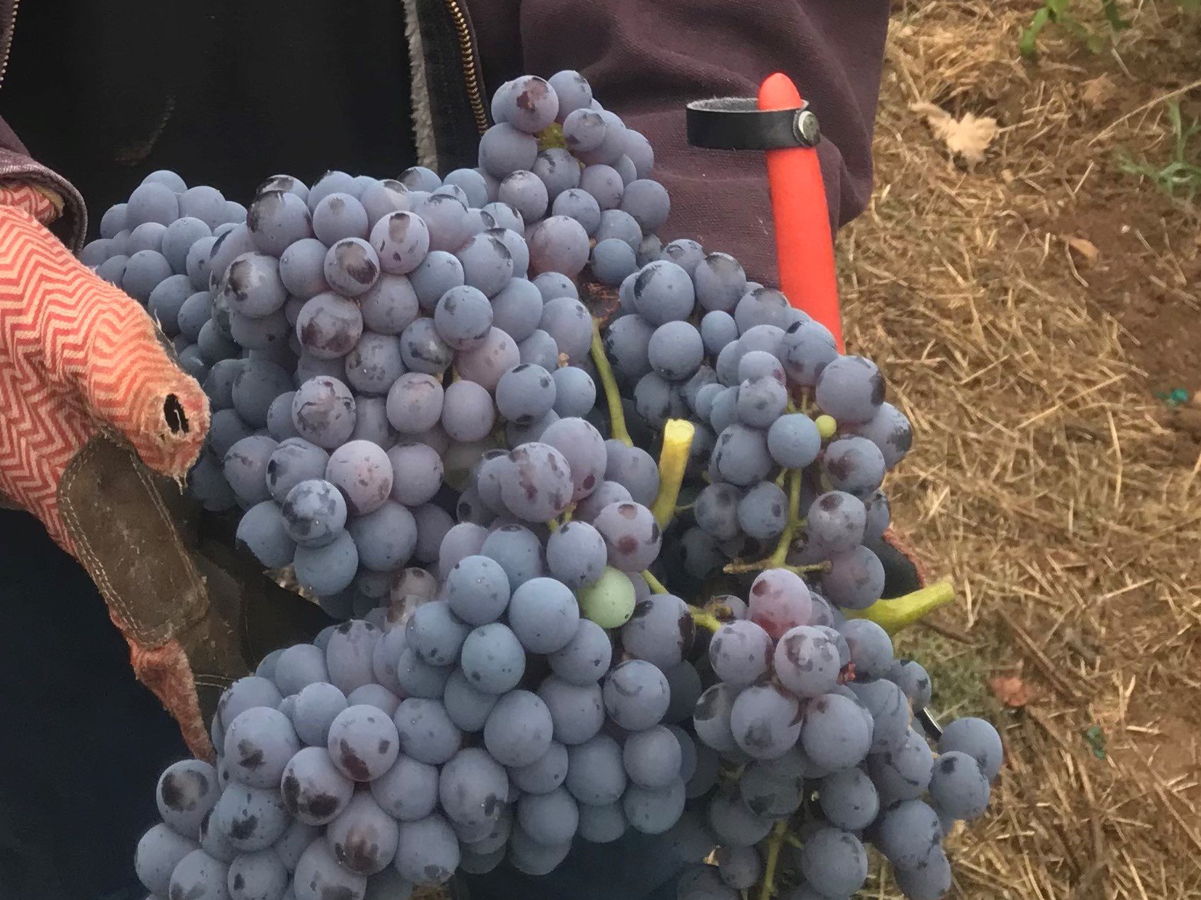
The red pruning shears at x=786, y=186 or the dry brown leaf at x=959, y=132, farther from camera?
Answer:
The dry brown leaf.
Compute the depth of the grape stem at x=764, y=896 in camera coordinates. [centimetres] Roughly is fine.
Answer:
60 cm.
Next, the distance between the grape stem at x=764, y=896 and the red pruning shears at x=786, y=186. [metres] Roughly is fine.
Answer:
0.22 m.
